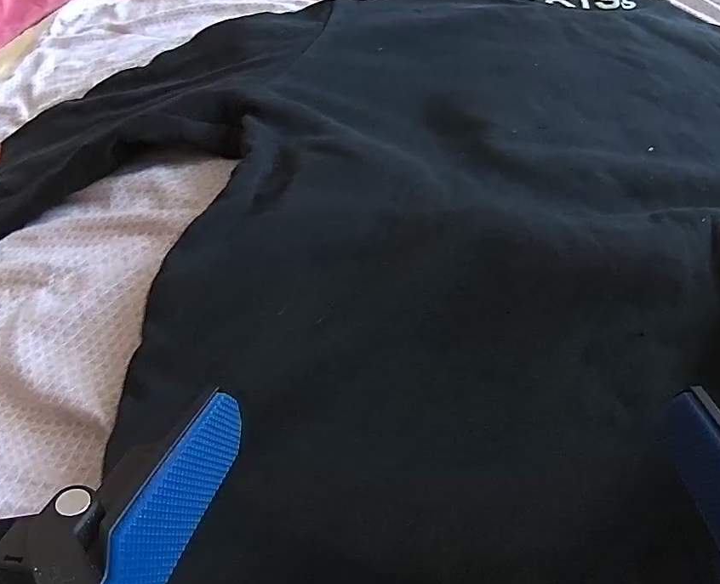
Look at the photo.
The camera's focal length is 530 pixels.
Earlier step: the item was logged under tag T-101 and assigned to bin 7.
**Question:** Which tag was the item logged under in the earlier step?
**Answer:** Tag T-101

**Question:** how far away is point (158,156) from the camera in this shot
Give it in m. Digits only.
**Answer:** 0.274

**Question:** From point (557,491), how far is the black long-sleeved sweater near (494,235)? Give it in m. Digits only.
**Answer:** 0.102

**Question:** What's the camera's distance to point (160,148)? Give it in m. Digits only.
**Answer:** 0.277

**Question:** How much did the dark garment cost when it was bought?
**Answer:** The photo doesn't show what the garment cost, so I can't tell.

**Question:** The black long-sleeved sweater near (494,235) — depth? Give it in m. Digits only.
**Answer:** 0.203

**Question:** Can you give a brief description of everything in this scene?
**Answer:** A black long-sleeved top is spread out on a pale, patterned cloth, with a bit of white lettering visible at the top edge of the view. Two blue, textured gripper fingers reach in from the lower left and right. A patch of pink shows in the upper left corner.

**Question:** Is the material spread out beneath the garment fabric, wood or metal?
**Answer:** Fabric

